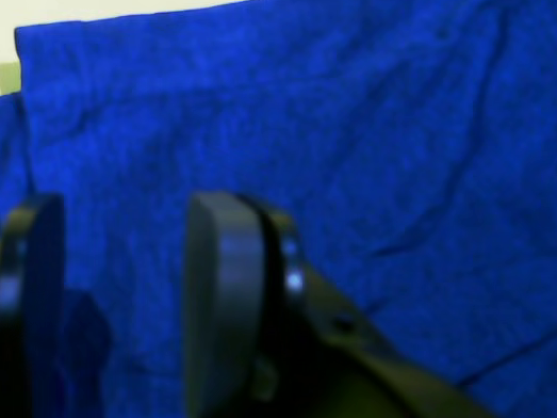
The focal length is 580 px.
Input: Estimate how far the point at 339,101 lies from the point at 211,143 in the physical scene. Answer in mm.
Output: 52
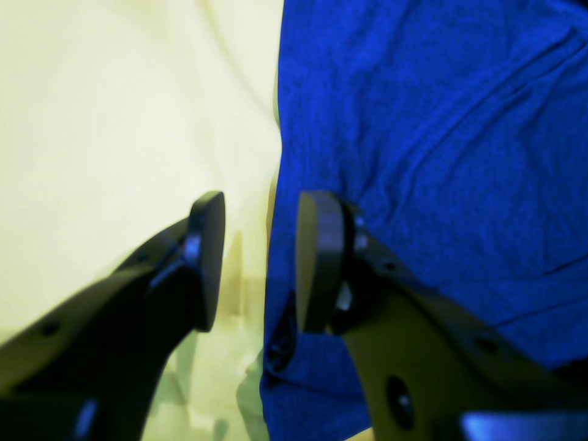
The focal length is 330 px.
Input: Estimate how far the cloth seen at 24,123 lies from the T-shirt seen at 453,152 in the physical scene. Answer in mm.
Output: 256
